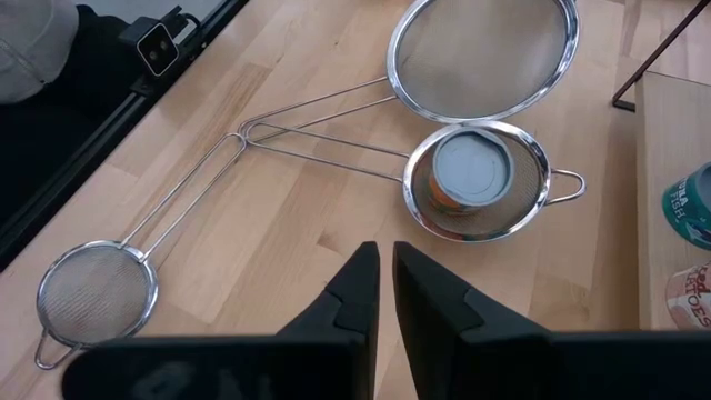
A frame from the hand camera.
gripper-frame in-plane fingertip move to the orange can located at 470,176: 8.1cm to the right, 2.6cm down.
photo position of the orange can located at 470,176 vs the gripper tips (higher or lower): Higher.
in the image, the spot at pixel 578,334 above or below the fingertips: Below.
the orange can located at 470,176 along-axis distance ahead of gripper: 17.4cm.
